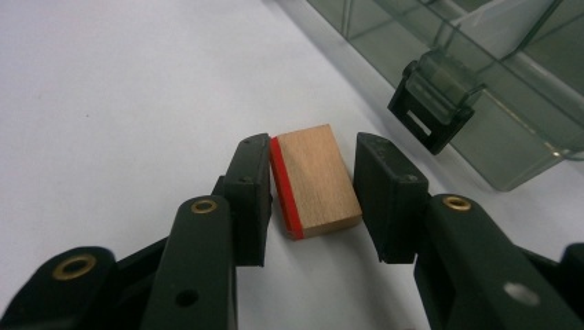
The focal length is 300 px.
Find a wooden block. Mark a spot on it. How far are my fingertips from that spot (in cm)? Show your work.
Where the fingertips would meet: pixel (315, 182), depth ~ 11.2 cm
Wooden block: pixel (321, 209), depth ~ 8.7 cm
Forward = object depth - fingertip depth = 8.7 - 11.2 = -2.5 cm
Right of the fingertips ~ 0.0 cm
Down from the fingertips ~ 0.7 cm
Distance = sqrt(forward**2 + right**2 + down**2) = sqrt((-2.5)**2 + 0.0**2 + 0.7**2) = 2.6 cm
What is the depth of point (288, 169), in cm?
9.2
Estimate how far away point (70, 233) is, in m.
0.11
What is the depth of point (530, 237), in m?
0.10
